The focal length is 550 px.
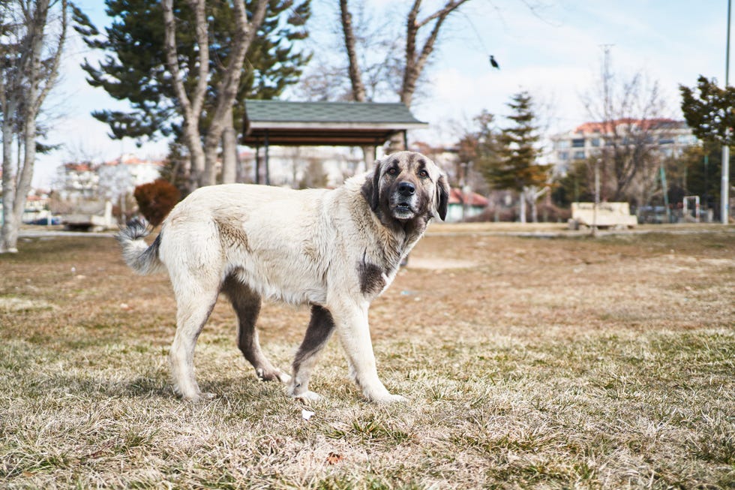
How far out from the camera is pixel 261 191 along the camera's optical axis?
409 centimetres

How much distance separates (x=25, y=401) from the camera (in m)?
3.46

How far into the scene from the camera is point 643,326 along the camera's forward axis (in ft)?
21.8

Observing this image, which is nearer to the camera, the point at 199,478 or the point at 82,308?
the point at 199,478

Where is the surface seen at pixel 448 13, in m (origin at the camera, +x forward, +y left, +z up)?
(17.67, -2.62, 7.43)

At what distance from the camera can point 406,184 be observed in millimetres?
3475

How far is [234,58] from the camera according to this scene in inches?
526

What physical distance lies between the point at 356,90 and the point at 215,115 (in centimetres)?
576

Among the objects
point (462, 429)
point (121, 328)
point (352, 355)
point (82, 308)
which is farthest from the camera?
point (82, 308)

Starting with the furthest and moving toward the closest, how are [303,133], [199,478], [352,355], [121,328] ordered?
1. [303,133]
2. [121,328]
3. [352,355]
4. [199,478]

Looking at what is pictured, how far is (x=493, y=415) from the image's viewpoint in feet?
10.1

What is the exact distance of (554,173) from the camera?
61.7 meters

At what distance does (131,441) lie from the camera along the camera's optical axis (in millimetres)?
2748

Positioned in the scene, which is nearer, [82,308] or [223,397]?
[223,397]

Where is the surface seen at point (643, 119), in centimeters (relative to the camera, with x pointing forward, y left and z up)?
(2348, -1177, 535)

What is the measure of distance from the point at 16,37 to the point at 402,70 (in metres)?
17.6

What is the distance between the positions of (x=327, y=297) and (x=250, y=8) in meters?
19.9

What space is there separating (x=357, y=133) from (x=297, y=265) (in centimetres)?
1024

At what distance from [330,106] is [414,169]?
1050cm

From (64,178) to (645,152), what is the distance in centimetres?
5045

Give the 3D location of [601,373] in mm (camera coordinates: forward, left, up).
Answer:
(4473, -1901, -1043)

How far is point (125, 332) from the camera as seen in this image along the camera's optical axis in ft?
21.4

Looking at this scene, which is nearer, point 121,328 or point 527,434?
point 527,434
